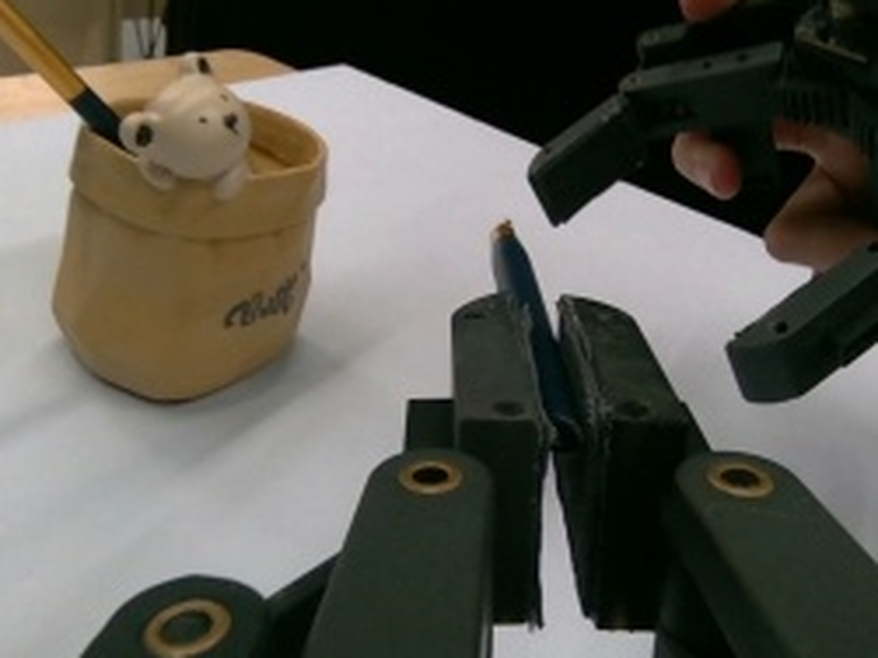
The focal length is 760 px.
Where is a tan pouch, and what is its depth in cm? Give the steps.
Location: (187, 267)
Opposite edges: (69, 232), (308, 265)
Span in the image = √((308 - 69)² + (265 - 232)²) = 241 px
Physical span ≈ 7.3 cm
Distance from the camera = focal length · physical span / span in the image = 760 · 7.3 / 241 = 23.0 cm
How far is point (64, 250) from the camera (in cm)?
23.6
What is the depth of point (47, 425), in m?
0.23
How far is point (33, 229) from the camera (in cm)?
30.8
